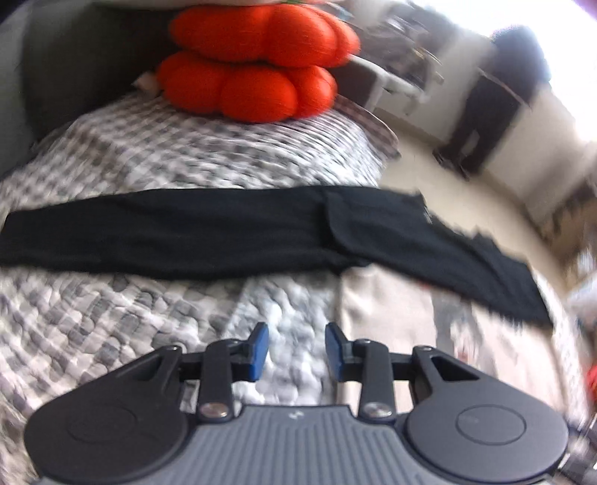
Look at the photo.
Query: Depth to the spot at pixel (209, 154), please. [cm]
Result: 35.6
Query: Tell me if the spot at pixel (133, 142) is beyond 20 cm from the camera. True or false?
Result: True
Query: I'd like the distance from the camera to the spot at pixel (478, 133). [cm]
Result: 152.7
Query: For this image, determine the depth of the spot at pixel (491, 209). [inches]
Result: 62.7
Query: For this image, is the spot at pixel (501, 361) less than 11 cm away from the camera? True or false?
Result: False
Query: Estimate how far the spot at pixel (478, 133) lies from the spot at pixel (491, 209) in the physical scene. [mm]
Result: 565
